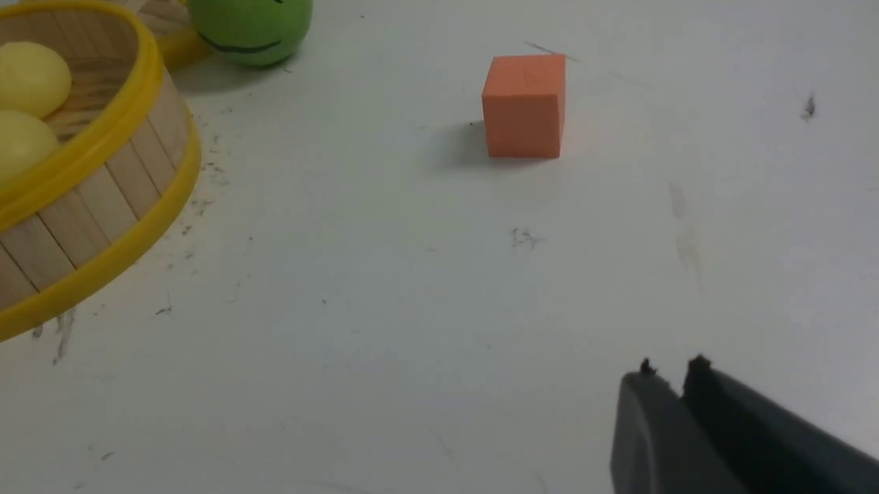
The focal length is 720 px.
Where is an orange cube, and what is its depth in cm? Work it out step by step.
Position in the image: (525, 85)
Edge pixels: (522, 156), (524, 55)
Size in the image = sqrt((524 - 522)**2 + (156 - 55)**2) = 101 px
Real size ~ 4.7 cm
Depth = focal length * real size / size in the image = 720 * 4.7 / 101 = 33.5 cm
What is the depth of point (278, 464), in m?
0.25
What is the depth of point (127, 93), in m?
0.33
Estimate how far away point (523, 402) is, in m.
0.25
